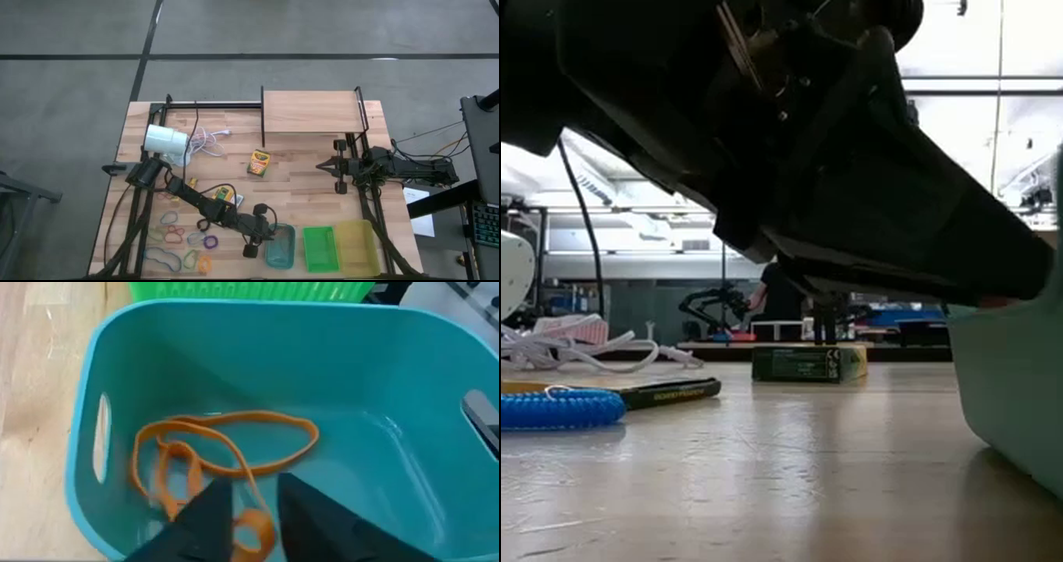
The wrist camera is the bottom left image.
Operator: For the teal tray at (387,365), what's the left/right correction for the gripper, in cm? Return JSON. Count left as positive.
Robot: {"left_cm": -6.4}
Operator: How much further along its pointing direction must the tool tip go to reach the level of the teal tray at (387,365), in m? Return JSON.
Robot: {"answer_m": 0.065}
